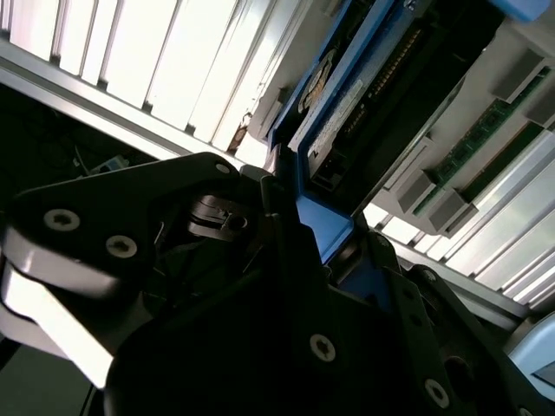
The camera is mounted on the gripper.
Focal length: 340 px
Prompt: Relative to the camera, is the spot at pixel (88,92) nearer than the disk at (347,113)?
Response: no

